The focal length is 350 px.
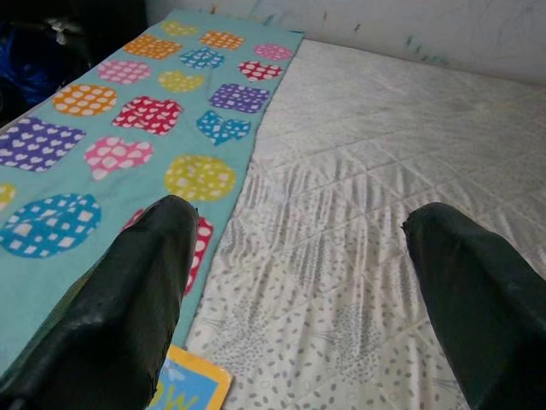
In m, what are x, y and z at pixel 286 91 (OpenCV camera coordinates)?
(0.038, -0.305, 0.952)

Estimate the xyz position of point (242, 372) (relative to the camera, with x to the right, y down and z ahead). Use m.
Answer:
(-0.036, 0.204, 0.419)

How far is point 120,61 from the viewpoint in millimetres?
938

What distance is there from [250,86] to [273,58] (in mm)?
215

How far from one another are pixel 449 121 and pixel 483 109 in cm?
17.3

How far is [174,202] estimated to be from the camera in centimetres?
9.3

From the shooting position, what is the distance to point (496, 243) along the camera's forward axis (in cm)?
7.3

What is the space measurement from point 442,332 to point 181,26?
1.301m

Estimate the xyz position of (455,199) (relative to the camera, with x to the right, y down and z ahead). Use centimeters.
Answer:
(36.7, -0.8, 69.6)

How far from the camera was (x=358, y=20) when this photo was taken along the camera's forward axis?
1.223 meters

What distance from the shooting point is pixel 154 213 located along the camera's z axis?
0.084m

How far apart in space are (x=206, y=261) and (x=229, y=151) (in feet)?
0.923

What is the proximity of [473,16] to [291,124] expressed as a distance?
815 millimetres

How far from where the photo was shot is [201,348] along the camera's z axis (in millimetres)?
431

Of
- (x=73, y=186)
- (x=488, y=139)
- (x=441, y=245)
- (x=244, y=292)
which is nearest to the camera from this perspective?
(x=441, y=245)

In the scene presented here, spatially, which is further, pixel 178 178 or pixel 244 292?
pixel 178 178

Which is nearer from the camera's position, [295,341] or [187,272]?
[187,272]

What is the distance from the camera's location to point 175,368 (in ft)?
1.331

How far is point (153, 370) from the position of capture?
0.242 ft

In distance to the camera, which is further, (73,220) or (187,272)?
(73,220)

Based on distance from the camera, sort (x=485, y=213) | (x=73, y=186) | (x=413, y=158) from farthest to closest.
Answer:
1. (x=413, y=158)
2. (x=485, y=213)
3. (x=73, y=186)

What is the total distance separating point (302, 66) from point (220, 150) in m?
0.529

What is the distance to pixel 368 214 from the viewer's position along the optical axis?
0.637m
